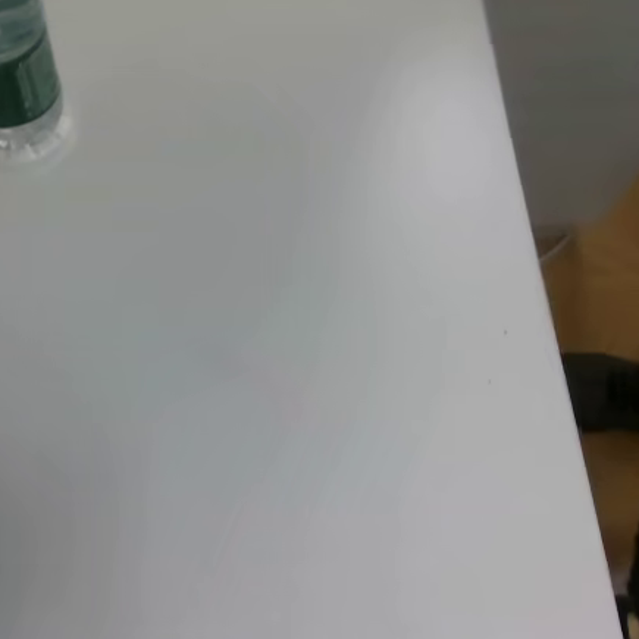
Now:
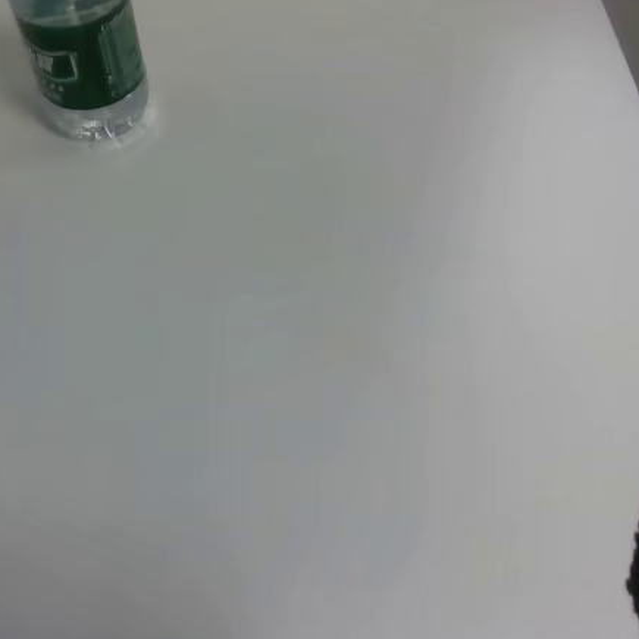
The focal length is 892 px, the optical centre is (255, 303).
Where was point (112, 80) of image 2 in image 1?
[29, 104]
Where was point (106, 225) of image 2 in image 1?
[22, 240]
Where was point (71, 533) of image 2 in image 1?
out of view
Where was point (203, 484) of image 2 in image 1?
[110, 495]
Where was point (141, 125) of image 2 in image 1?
[56, 135]
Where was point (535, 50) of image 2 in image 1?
[422, 72]
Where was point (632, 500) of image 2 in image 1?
[462, 509]
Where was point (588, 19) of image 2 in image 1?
[472, 41]
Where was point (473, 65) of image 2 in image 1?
[366, 85]
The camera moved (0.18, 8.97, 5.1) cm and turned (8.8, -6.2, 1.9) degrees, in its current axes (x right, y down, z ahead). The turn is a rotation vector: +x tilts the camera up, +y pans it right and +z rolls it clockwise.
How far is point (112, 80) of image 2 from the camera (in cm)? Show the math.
Match in image 1: (29, 104)
Lens distortion: small
With the camera's turn undone = (29, 104) rotated by (-8.8, 6.2, -1.9) degrees = (129, 253)
Shift in y = 253 - 80 = 173 px
Pixels from centre = 253 - 303 = -50 px
Depth = (focal length * move down - pixels from centre * move ahead) / shift = (892 * 8.97 - (-50) * 5.1) / 173 = (8001.24 - (-255)) / 173 = 8256.24 / 173 = 47.7 cm
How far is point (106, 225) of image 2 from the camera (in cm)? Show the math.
Match in image 1: (22, 240)
Lens distortion: small
With the camera's turn undone = (22, 240) rotated by (-8.8, 6.2, -1.9) degrees = (123, 383)
Shift in y = 383 - 225 = 158 px
Pixels from centre = 383 - 303 = 80 px
Depth = (focal length * move down - pixels from centre * move ahead) / shift = (892 * 8.97 - 80 * 5.1) / 158 = (8001.24 - 408) / 158 = 7593.24 / 158 = 48.1 cm
